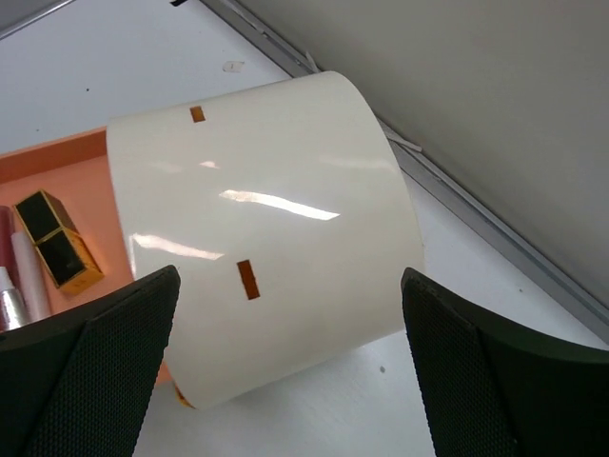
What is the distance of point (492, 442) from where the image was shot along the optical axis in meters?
0.079

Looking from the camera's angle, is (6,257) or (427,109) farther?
(427,109)

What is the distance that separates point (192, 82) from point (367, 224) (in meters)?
0.439

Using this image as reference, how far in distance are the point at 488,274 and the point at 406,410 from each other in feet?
0.649

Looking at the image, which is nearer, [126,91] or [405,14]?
[405,14]

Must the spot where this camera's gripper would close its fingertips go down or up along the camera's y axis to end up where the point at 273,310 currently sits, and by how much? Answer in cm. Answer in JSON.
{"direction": "down", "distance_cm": 2.7}

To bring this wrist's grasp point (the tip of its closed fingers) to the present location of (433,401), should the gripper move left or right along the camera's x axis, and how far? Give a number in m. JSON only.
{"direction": "right", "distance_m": 0.045}

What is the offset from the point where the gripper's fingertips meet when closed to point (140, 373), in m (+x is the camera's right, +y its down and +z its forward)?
(-0.045, 0.027, -0.035)

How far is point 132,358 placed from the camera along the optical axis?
10.9 cm

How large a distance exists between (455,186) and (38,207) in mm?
481

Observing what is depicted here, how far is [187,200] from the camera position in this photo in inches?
8.08

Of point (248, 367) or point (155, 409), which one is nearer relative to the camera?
point (248, 367)

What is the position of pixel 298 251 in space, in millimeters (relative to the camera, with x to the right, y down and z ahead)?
(-4, 10, 210)

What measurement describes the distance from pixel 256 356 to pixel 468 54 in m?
0.371

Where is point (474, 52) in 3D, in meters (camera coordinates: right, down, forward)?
(0.176, -0.188, 0.383)

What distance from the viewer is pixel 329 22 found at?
1.669 ft

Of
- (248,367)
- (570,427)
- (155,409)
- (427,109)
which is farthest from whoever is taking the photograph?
(427,109)

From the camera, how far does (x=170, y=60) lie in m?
0.555

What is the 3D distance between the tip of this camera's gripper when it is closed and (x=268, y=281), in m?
0.060

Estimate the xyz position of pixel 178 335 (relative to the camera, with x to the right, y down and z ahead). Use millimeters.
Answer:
(-68, 54, 198)

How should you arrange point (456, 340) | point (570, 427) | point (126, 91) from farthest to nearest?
point (126, 91) → point (456, 340) → point (570, 427)

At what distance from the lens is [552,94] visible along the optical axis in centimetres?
35.3

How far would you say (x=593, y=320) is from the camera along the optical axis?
18.07 inches

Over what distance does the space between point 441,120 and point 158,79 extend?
0.403 meters

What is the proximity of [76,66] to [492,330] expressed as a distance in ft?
2.131

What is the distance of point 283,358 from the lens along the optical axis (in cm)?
23.5

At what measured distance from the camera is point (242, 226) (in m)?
0.205
